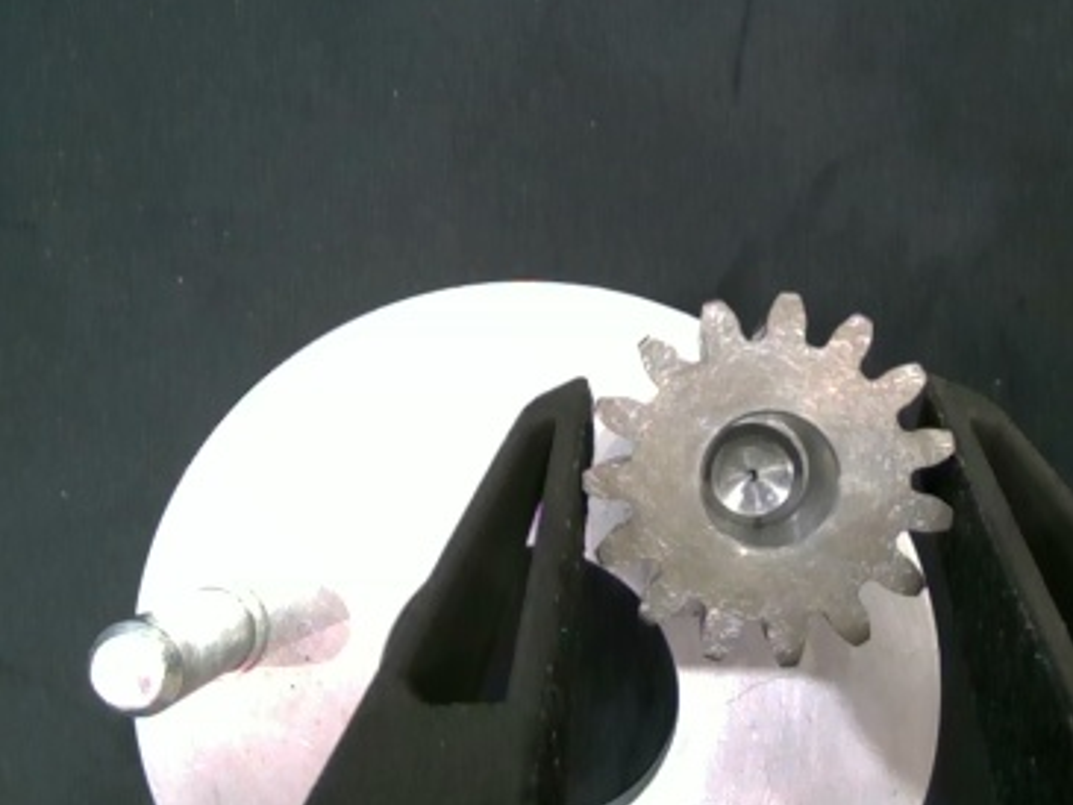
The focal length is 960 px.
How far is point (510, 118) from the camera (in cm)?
16.0
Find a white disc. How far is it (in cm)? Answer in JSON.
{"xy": [242, 777], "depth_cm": 16.6}
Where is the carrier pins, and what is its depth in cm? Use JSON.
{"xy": [213, 639], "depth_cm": 14.6}
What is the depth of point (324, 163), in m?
0.162
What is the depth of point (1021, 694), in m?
0.085
